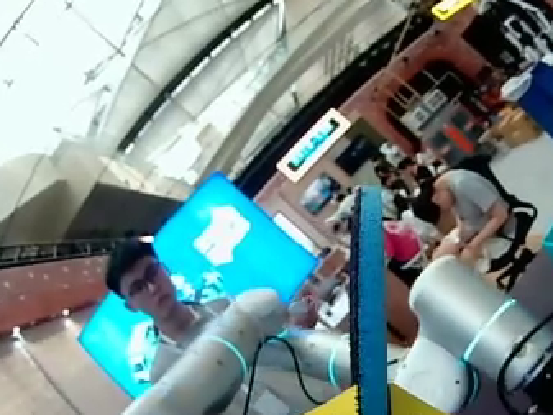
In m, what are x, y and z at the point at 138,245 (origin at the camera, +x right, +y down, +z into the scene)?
(-0.440, 0.100, 1.027)

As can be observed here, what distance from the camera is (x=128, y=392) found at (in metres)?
1.278

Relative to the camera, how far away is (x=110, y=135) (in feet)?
17.551

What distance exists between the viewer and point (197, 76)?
5759mm

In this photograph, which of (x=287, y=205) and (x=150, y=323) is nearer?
(x=150, y=323)

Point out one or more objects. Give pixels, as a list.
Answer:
- insole (365, 332)

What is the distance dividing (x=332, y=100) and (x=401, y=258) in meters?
4.742

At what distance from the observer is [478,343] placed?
0.316 m

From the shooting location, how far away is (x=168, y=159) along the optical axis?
6.366 metres

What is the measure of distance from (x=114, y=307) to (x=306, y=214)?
18.641 ft

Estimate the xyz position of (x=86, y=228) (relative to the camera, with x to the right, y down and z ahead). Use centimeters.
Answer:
(-342.0, 22.4, 546.4)

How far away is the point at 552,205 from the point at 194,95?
569.4cm

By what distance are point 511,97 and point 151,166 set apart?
227.85 inches

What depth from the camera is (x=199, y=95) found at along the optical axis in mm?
6029

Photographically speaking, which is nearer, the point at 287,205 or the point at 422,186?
the point at 422,186

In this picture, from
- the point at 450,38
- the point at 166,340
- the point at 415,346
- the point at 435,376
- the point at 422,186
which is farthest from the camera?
the point at 450,38

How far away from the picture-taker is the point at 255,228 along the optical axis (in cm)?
154.9

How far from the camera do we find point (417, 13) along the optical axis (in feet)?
19.768
